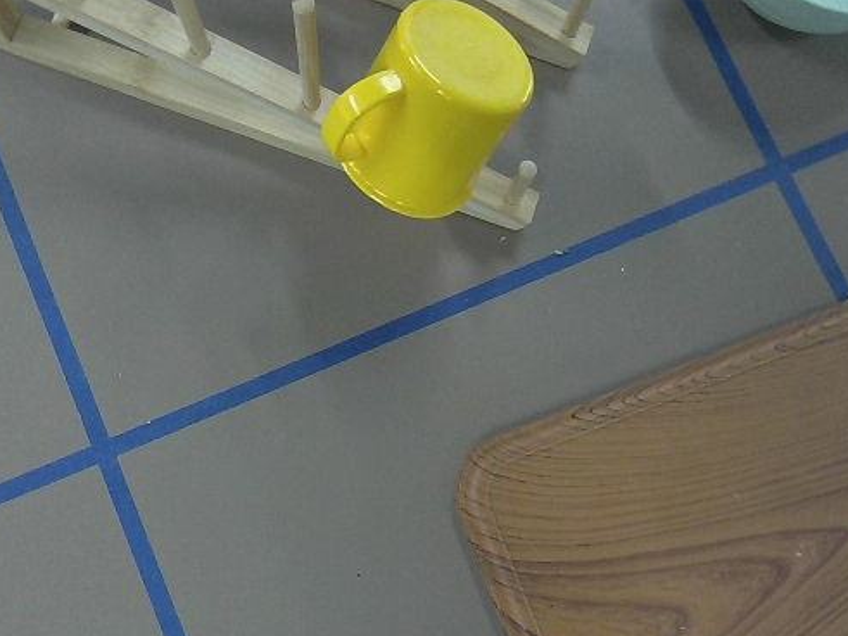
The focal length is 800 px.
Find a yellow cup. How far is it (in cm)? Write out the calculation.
Position in the image: (418, 127)
Edges: (370, 196), (493, 20)
Size in the image = √((493 − 370)² + (196 − 20)²) = 215 px
Real size ≈ 9.1 cm
Depth = focal length × real size / size in the image = 800 × 9.1 / 215 = 33.9 cm
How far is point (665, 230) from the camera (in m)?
0.437
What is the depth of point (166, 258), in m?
0.424
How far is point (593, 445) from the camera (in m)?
0.406
